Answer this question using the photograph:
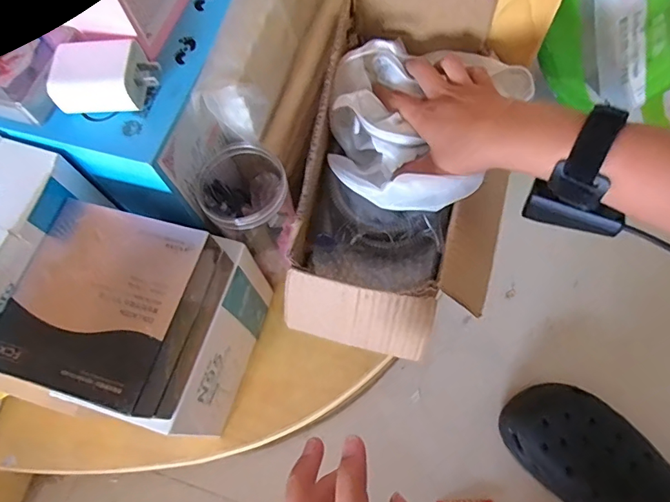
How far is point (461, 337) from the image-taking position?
0.569m

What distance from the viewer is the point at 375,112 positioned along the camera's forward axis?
1.363ft

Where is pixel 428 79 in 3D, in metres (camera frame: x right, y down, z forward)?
(0.084, -0.153, 0.413)

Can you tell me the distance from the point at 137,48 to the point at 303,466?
0.913 feet

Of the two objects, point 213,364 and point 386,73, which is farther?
point 386,73

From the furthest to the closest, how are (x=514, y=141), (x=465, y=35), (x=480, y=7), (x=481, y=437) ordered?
(x=481, y=437), (x=465, y=35), (x=480, y=7), (x=514, y=141)

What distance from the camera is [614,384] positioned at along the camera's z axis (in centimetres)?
54.3

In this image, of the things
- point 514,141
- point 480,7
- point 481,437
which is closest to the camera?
point 514,141

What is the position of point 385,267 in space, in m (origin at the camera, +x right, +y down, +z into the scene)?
(0.046, 0.015, 0.427)

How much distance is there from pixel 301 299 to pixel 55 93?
226 mm

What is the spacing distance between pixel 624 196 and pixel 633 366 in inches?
13.81

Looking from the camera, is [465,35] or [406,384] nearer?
[465,35]

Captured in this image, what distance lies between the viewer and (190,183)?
34.6 centimetres

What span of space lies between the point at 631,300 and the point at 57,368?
602mm

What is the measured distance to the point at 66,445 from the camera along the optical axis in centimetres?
43.0

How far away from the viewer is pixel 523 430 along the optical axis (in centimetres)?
47.9

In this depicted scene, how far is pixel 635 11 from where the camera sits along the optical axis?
44.8 cm

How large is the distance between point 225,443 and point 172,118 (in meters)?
0.287

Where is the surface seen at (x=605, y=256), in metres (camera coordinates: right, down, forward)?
(0.338, 0.007, 0.578)

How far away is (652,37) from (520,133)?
0.273 m

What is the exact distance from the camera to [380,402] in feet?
1.751

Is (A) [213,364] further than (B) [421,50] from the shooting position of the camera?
No

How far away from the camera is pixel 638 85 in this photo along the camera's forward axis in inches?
20.14
